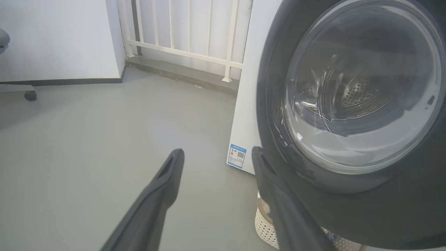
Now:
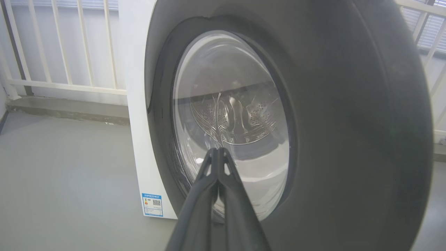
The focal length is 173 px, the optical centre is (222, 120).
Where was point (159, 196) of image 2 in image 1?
[244, 150]
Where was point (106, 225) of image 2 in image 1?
[197, 162]
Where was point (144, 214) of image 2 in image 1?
[227, 162]
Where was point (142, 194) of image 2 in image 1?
[231, 145]
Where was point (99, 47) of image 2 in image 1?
[200, 15]
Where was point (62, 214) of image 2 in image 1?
[167, 147]
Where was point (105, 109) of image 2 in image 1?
[195, 73]
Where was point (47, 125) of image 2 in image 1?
[152, 80]
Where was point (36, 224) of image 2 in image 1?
[149, 149]
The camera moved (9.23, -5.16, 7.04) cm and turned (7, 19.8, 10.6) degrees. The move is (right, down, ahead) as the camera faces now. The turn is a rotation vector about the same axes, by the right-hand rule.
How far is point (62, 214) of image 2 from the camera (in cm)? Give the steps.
Same point in image 1: (167, 147)
Lens distortion: too large to triangulate
Depth by eye ≈ 58.2 cm
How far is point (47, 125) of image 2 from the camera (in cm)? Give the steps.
Same point in image 1: (152, 80)
Lens distortion: too large to triangulate
Depth by eye ≈ 113.1 cm
